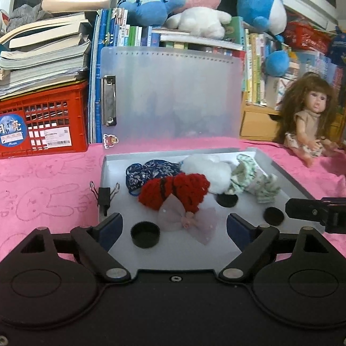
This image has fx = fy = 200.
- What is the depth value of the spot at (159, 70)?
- The distance between the camera and the spot at (159, 70) comes out to 364 millimeters.
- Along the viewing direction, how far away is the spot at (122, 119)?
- From the viewpoint of this photo, the spot at (122, 119) is 377 millimeters away.
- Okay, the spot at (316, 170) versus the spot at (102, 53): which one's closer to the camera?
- Of the spot at (316, 170) and the spot at (102, 53), the camera is closer to the spot at (102, 53).
